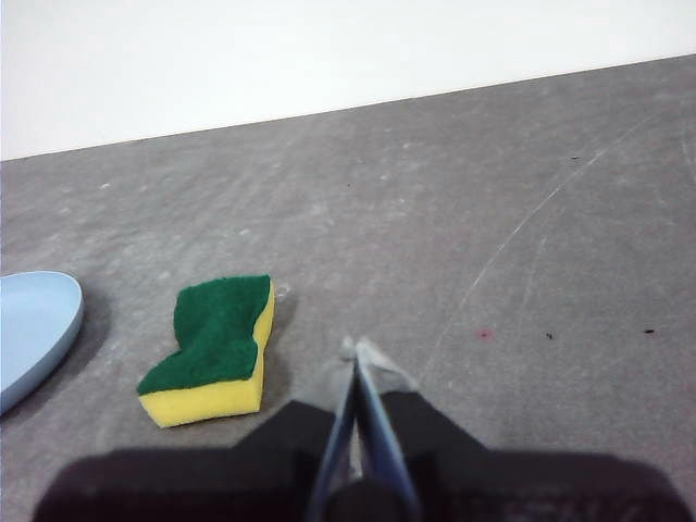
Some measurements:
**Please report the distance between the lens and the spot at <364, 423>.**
Somewhere near 4.3 in.

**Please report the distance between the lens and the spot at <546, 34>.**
Somewhere near 26.5 in.

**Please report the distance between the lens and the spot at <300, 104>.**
Somewhere near 30.9 in.

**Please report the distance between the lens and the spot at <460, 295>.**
Somewhere near 13.2 in.

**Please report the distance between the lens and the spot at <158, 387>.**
Somewhere near 10.9 in.

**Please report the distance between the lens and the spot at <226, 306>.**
Somewhere near 12.7 in.

